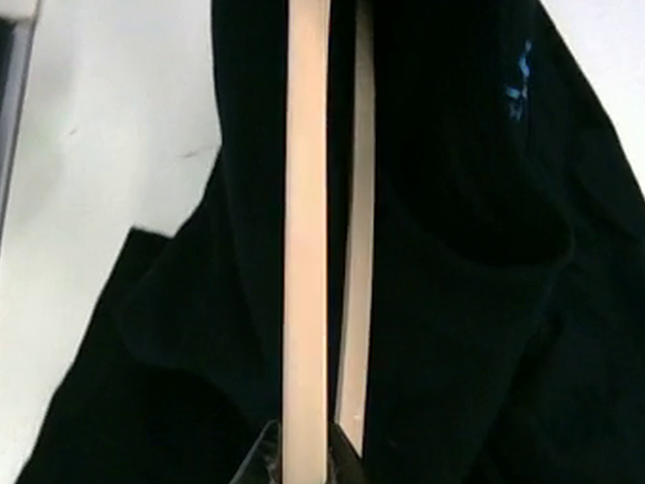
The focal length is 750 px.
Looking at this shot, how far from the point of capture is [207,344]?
38.2cm

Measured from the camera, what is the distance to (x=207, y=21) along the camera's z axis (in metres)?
0.584

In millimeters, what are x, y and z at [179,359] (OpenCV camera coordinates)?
(-76, 62, 390)

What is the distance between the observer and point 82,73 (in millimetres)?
543

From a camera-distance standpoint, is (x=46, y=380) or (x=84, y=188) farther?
(x=84, y=188)

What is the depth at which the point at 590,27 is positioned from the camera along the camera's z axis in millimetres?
618

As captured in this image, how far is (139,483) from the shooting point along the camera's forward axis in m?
0.367

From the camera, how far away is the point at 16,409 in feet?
1.298

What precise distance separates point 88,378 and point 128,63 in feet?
0.825

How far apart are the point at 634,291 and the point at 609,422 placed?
0.093 meters

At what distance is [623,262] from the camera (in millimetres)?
465

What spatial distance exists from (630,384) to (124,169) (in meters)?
0.339

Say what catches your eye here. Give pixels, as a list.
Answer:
- hanger [312,154]

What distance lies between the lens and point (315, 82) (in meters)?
0.131

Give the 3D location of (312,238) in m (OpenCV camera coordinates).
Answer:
(-0.002, 0.000, 0.122)

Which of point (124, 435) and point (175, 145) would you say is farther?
point (175, 145)

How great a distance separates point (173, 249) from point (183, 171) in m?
0.095

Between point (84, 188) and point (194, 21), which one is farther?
point (194, 21)
